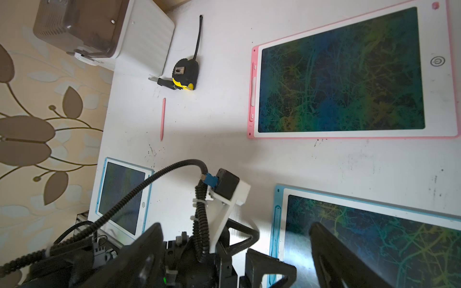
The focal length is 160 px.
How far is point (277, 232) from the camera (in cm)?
27.9
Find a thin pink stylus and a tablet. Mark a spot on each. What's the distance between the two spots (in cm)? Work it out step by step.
Thin pink stylus: pixel (162, 124), depth ≈ 46.1 cm
Tablet: pixel (356, 78), depth ≈ 25.3 cm
Difference across the image ≈ 39.6 cm
Depth difference = 46.1 − 25.3 = 20.8 cm
Straight-line distance = √(difference across the image² + depth difference²) = √(39.6² + 20.8²) = 44.7 cm
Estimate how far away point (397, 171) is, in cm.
21.9
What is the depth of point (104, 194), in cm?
56.6
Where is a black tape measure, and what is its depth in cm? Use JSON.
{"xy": [185, 76], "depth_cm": 40.0}
